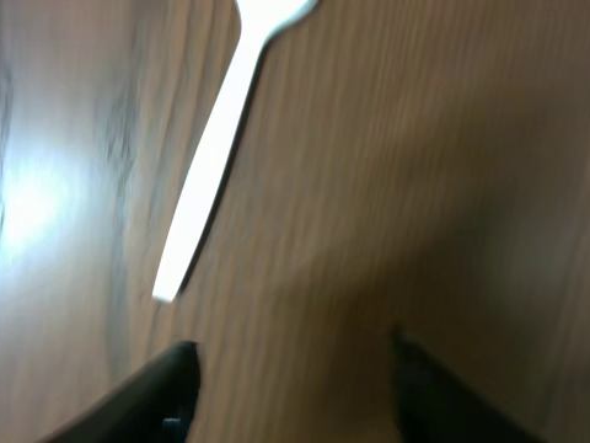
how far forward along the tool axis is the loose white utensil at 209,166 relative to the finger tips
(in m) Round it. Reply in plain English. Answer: Ignoring sideways offset, the loose white utensil at 209,166 is ahead of the fingertips along the gripper's axis by 0.07 meters.
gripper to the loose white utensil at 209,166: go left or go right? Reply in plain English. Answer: With the gripper as reference, the loose white utensil at 209,166 sits to the left.
